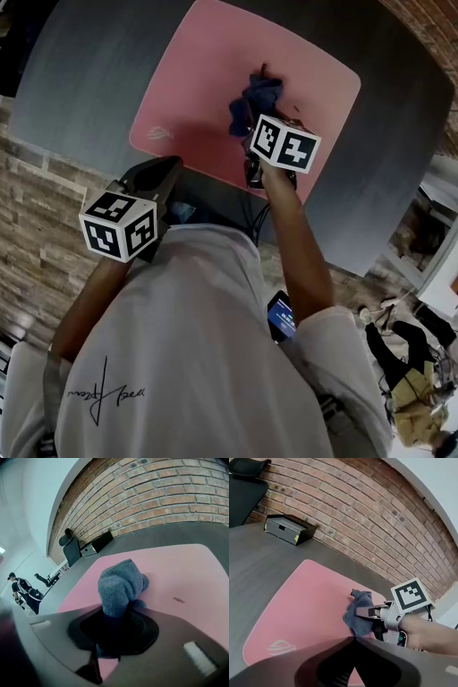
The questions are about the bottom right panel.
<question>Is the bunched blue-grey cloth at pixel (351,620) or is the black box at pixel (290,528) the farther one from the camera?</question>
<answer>The farther one is the black box.</answer>
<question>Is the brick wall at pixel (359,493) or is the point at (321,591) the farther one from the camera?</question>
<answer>The farther one is the brick wall at pixel (359,493).</answer>
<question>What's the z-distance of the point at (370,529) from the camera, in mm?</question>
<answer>Approximately 683 millimeters.</answer>
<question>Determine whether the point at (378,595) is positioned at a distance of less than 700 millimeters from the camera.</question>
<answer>yes</answer>
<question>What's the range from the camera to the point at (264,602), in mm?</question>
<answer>194 millimeters from the camera.</answer>
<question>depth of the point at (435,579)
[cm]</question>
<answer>Roughly 82.3 centimeters from the viewpoint.</answer>
